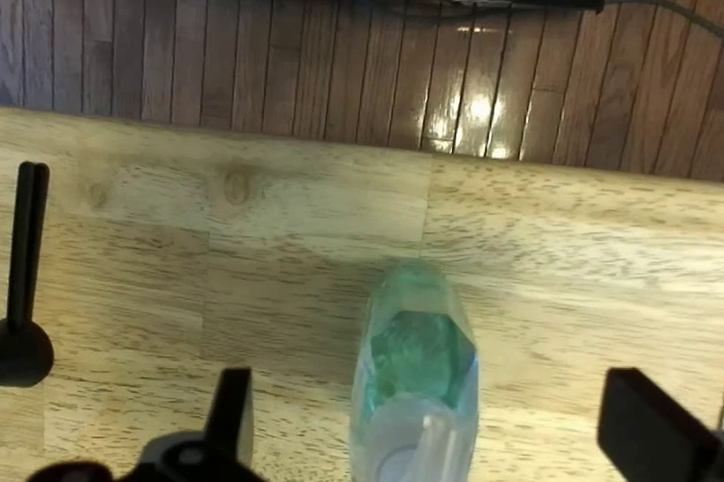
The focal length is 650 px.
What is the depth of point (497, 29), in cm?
109.3
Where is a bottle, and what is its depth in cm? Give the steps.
Location: (418, 361)
Opposite edges: (351, 396), (478, 404)
Span in the image = sqrt((478 - 351)**2 + (404 - 396)**2) = 127 px
True span ~ 3.7 cm
Depth = focal length * true span / span in the image = 650 * 3.7 / 127 = 18.9 cm
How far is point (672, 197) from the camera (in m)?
0.276
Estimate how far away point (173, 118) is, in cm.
120.1
